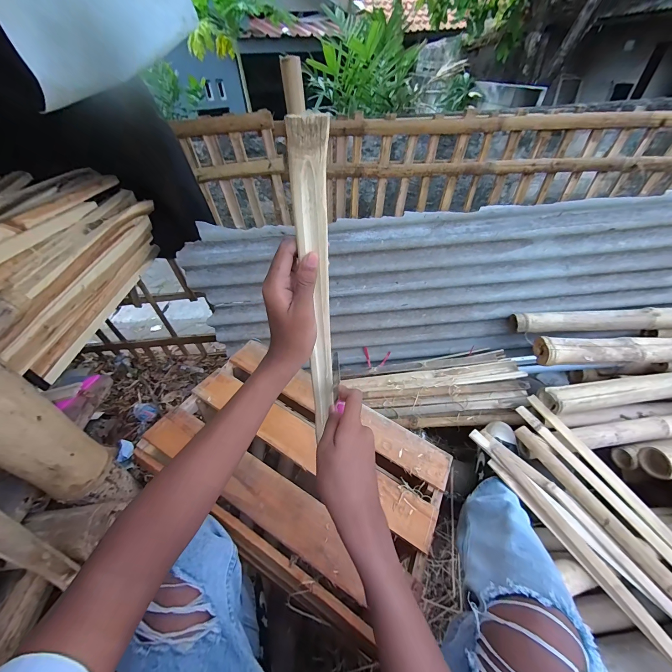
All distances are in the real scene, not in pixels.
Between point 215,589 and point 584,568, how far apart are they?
661mm

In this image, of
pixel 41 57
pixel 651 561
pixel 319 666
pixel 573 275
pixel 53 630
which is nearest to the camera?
pixel 53 630

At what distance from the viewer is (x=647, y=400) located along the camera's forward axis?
76.1cm

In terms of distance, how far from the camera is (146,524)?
10.87 inches

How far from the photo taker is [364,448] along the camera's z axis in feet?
1.029

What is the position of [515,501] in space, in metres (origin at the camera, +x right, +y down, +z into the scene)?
(0.371, 0.342, 0.606)

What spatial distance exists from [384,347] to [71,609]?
0.994 m

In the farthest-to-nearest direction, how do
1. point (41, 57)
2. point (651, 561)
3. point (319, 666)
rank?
point (319, 666), point (651, 561), point (41, 57)

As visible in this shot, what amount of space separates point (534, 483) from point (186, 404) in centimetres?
78.0

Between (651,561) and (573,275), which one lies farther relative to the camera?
(573,275)

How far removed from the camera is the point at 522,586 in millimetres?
335

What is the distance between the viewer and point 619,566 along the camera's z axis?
1.811 ft

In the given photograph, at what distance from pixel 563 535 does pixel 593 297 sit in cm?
81.7

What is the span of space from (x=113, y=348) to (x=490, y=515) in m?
1.573

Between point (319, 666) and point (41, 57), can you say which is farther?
point (319, 666)

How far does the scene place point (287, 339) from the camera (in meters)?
0.299

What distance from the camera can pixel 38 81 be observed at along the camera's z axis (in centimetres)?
34.7

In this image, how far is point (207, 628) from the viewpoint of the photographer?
0.380 meters

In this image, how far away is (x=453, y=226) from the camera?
35.12 inches

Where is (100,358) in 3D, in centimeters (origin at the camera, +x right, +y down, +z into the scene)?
(-107.9, 10.3, 134.2)

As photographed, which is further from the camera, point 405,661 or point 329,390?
point 329,390

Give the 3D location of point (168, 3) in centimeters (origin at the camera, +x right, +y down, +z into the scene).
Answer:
(-28.9, -57.6, 50.8)

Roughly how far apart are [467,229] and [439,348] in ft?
1.445
